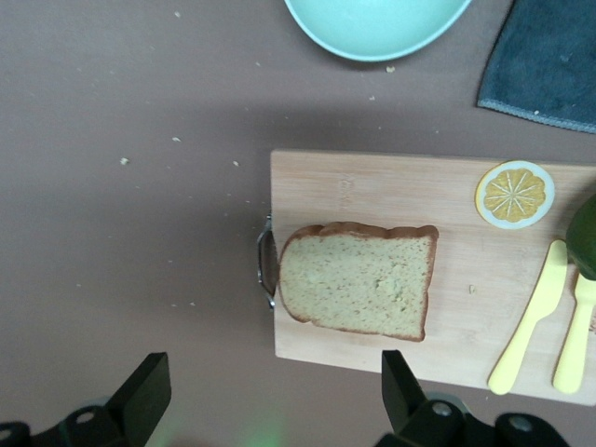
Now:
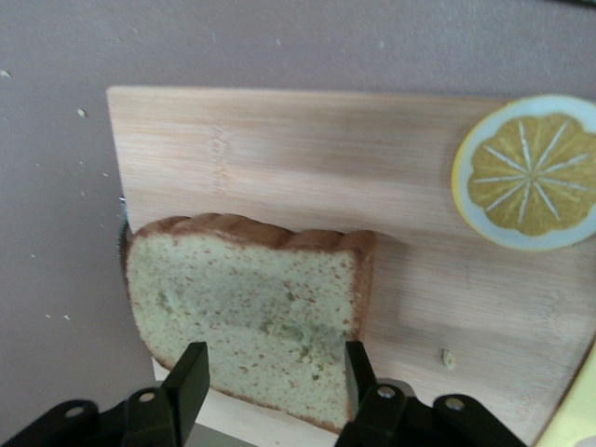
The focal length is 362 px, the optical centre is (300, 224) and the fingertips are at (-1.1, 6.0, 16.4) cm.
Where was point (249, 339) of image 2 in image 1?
[363, 292]
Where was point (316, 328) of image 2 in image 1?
[405, 280]
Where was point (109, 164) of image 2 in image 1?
[253, 195]
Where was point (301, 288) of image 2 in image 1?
[399, 258]
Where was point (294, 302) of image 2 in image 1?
[394, 266]
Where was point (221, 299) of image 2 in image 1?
[348, 270]
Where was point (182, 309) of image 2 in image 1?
[318, 280]
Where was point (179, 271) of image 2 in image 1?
[321, 257]
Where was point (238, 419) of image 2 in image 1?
[337, 351]
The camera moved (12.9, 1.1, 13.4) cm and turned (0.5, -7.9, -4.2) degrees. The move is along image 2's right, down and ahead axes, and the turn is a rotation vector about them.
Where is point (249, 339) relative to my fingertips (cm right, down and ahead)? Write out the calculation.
Match in image 1: (363, 292)
Lens distortion: small
Corrected for the turn = (363, 292) rotated by (-0.5, 7.9, 4.2) degrees = (411, 304)
Disparity in x = 411 - 249 = 162 px
Pixels from centre = 411 - 300 = 111 px
Depth = (focal length · move right - pixels from centre · move ahead) / disparity = (362 · 12.9 - 111 · 13.4) / 162 = (4669.8 - 1487.4) / 162 = 3182.4 / 162 = 19.6 cm
Right of the camera = (x - centre x) · depth / focal length = (249 - 300) · 19.6 / 362 = -2.8 cm
Down from the camera = (y - centre y) · depth / focal length = (339 - 224) · 19.6 / 362 = 6.2 cm
Offset = (right, down, depth) - fingertips = (-2.8, 6.2, 19.6) - (-1.1, 6.0, 16.4) = (-1.7, 0.2, 3.2) cm
Between the fingers? no
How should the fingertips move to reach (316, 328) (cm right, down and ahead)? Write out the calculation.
Match in image 1: (405, 280)
Lens distortion: small
Corrected for the turn = (405, 280) rotated by (-0.5, 7.9, 4.2) degrees = (457, 296)
Disparity in x = 457 - 316 = 141 px
Pixels from centre = 457 - 300 = 157 px
Depth = (focal length · move right - pixels from centre · move ahead) / disparity = (362 · 12.9 - 157 · 13.4) / 141 = (4669.8 - 2103.8) / 141 = 2566 / 141 = 18.2 cm
Right of the camera = (x - centre x) · depth / focal length = (316 - 300) · 18.2 / 362 = 0.8 cm
Down from the camera = (y - centre y) · depth / focal length = (328 - 224) · 18.2 / 362 = 5.2 cm
Offset = (right, down, depth) - fingertips = (0.8, 5.2, 18.2) - (-1.1, 6.0, 16.4) = (1.9, -0.8, 1.8) cm
Between the fingers? no
